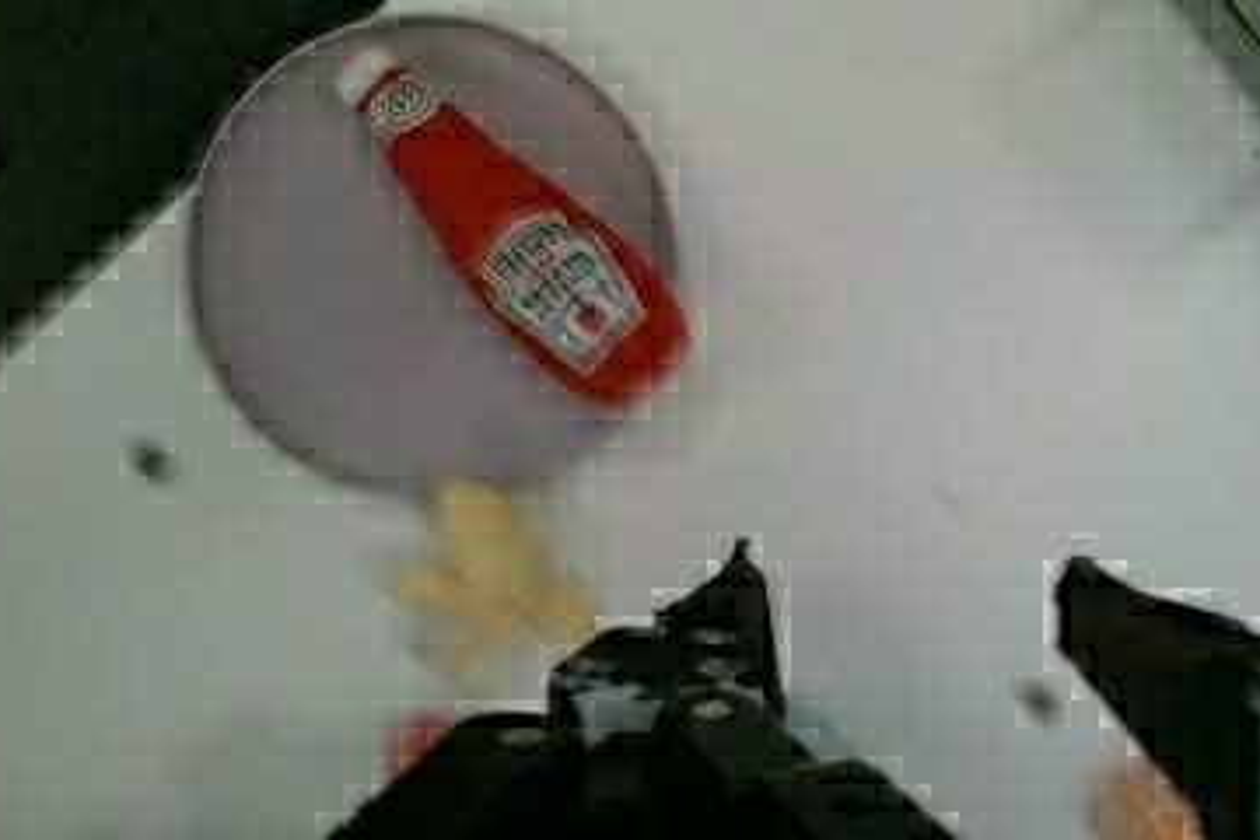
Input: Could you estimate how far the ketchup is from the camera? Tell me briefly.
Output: Estimated at 514 mm.
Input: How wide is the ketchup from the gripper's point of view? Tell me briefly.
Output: Approximately 59 mm.
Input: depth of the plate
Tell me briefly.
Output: I'd estimate 544 mm.
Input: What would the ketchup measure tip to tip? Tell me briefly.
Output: Looks like 224 mm.
